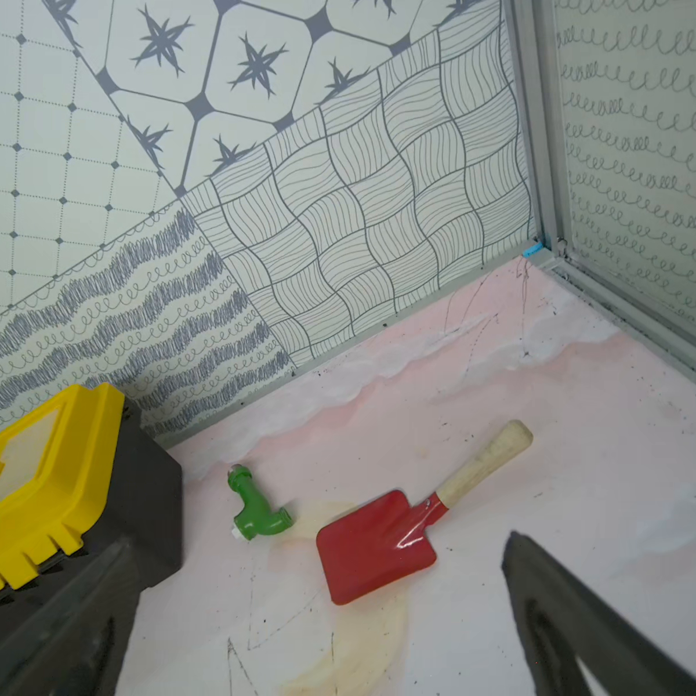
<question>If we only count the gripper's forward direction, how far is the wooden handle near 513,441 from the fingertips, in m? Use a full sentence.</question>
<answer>Along where the gripper points, the separation between its tips and the wooden handle near 513,441 is 0.184m.</answer>
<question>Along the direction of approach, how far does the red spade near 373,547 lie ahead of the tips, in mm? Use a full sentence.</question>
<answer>Along where the gripper points, the separation between its tips and the red spade near 373,547 is 165mm.</answer>
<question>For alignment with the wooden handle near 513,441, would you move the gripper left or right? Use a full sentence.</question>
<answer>Relative to my fingers, the wooden handle near 513,441 is on my right.</answer>
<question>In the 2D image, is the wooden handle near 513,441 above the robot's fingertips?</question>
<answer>Yes.</answer>
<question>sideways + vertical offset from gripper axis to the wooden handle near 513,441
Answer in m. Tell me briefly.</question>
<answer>It's 0.156m to the right and 0.119m down.</answer>
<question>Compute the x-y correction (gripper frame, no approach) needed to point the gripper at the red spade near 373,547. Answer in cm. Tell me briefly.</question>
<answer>Move 4.8cm to the right and 21.3cm down.</answer>
